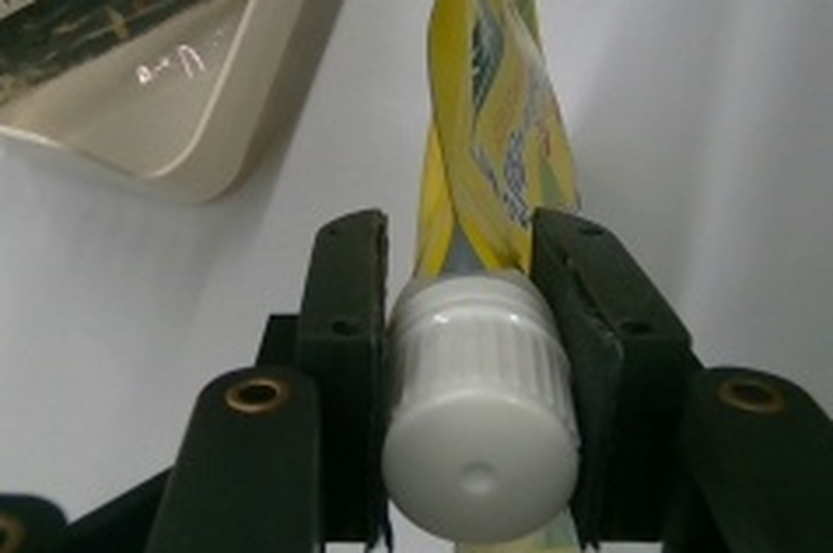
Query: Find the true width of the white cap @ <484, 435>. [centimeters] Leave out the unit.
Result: 1.9
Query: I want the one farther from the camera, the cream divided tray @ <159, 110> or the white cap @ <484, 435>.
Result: cream divided tray
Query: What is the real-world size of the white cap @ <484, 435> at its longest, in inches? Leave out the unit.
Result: 1.2
